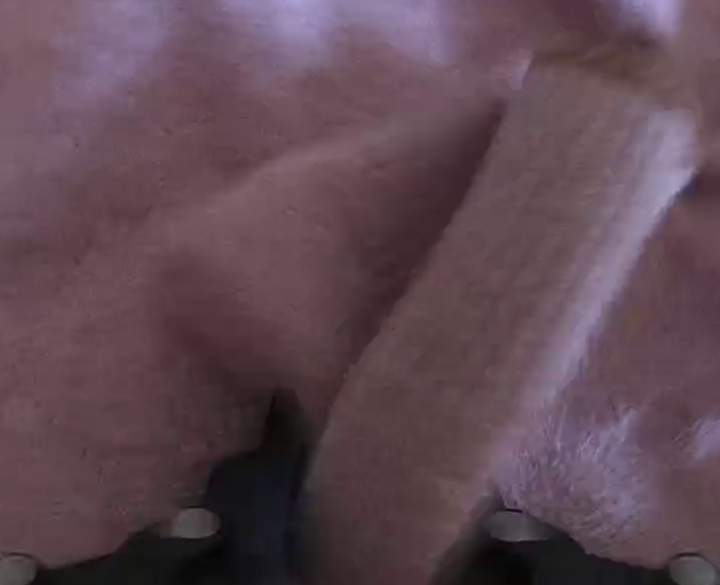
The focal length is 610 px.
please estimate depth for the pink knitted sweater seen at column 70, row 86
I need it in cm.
Around 11.9 cm.
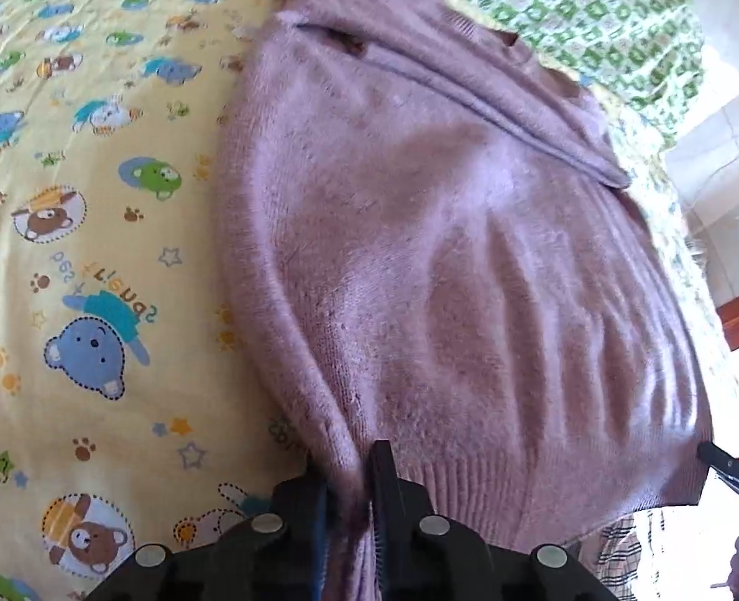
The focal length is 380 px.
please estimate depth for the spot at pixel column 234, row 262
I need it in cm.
Around 12.5 cm.
